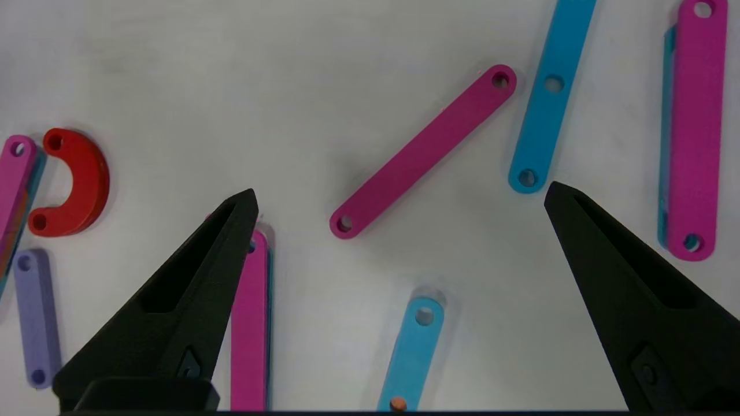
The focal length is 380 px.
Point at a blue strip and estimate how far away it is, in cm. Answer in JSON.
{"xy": [556, 80], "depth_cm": 19.7}
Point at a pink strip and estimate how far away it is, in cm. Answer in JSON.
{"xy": [466, 113], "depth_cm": 20.0}
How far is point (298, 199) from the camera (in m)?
0.22
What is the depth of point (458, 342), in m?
0.20
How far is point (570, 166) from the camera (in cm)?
19.9
